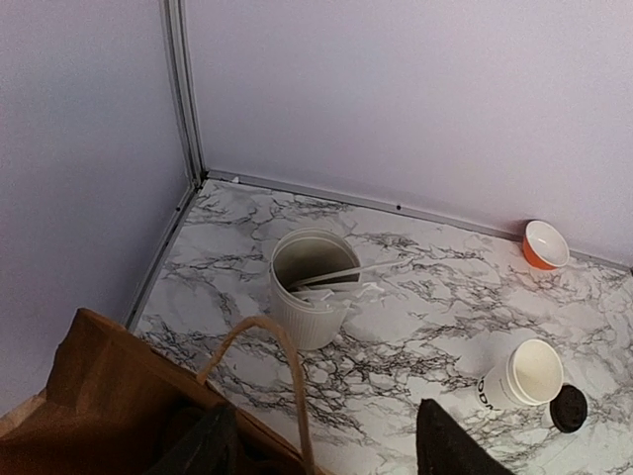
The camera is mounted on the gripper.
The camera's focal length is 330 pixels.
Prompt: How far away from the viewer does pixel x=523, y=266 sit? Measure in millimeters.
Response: About 610 millimeters from the camera.

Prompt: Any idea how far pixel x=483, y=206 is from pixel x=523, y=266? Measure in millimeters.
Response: I'd say 154 millimeters.

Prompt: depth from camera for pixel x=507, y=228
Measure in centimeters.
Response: Looks like 66.1 centimeters.

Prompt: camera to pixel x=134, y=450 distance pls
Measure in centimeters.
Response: 26.1 centimeters, roughly.

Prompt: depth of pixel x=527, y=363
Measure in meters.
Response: Somewhere near 0.387 meters.

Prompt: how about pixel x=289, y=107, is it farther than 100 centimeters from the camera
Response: nope

